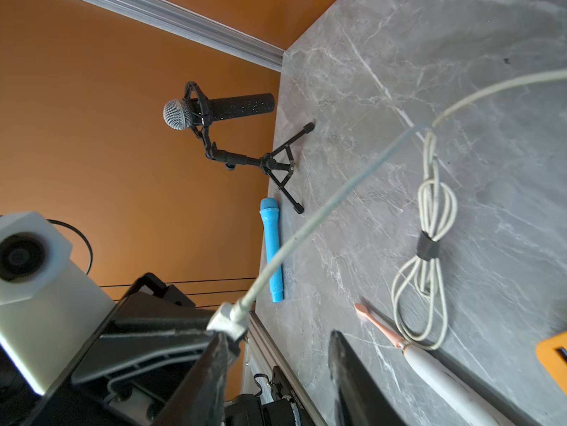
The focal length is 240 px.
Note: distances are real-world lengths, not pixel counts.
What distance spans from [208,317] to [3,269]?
94mm

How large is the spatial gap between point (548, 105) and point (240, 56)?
65.9 centimetres

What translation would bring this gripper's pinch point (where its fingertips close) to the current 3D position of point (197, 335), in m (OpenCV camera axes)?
(-0.039, 0.005, 0.017)

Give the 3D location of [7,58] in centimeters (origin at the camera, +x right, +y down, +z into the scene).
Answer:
(-55.2, -28.8, 45.5)

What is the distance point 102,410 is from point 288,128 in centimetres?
57.3

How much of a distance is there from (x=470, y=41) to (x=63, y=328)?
1.339ft

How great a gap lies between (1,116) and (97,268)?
34.3 centimetres

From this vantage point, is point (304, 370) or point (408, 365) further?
point (304, 370)

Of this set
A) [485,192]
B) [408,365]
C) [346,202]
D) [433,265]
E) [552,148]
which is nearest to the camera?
[552,148]

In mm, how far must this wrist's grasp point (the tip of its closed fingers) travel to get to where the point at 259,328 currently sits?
647

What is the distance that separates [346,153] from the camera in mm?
406

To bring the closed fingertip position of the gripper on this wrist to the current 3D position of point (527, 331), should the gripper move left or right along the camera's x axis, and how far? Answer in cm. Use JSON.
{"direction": "right", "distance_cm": 20.1}

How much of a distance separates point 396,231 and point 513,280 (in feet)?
0.391

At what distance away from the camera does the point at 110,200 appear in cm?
56.5

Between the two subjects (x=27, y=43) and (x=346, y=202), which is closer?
(x=346, y=202)

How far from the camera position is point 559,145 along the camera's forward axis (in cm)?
19.1

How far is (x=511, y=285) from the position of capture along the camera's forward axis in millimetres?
211

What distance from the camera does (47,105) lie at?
1.611ft

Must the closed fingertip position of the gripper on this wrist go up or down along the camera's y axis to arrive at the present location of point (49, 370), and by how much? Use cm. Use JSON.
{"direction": "down", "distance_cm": 2.8}

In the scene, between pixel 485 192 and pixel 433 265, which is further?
pixel 433 265

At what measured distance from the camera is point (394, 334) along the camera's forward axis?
303mm

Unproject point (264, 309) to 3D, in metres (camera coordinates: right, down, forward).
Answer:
(-0.054, 0.248, 0.665)

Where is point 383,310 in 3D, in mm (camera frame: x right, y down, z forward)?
(133, 120, 322)

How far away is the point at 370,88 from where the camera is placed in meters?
0.367

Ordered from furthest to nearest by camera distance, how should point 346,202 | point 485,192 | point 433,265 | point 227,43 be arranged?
point 227,43
point 346,202
point 433,265
point 485,192

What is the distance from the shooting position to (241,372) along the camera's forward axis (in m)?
0.786

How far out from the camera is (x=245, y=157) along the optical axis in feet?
1.578
